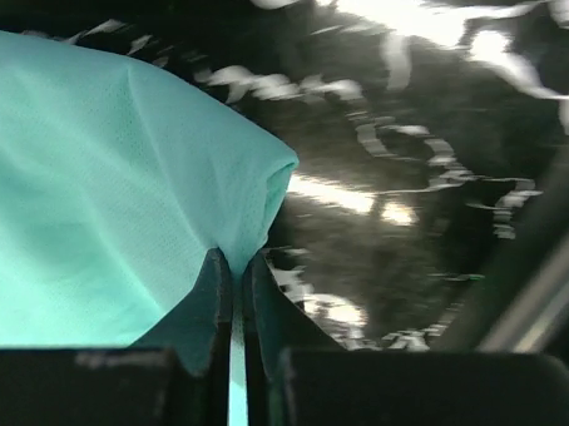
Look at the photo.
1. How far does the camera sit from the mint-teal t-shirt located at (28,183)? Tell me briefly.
It's roughly 7.2 in from the lens.
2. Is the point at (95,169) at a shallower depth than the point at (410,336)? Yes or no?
Yes
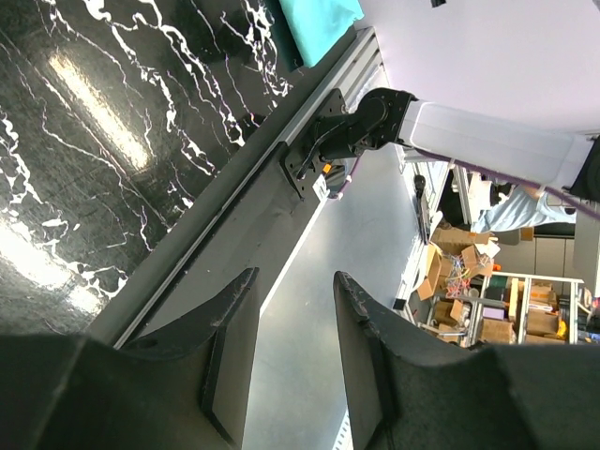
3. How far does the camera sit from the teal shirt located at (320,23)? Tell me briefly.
It's roughly 19.5 in from the lens.
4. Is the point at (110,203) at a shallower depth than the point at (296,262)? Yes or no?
Yes
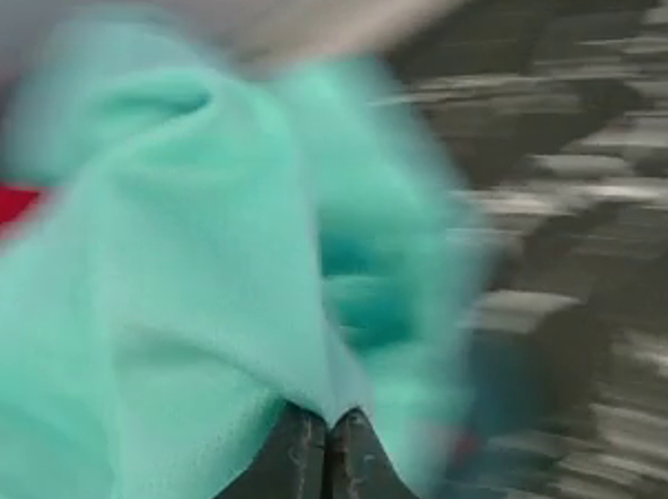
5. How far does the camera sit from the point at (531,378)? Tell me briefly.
It's roughly 17.2 in from the lens.
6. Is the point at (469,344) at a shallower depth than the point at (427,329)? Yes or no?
No
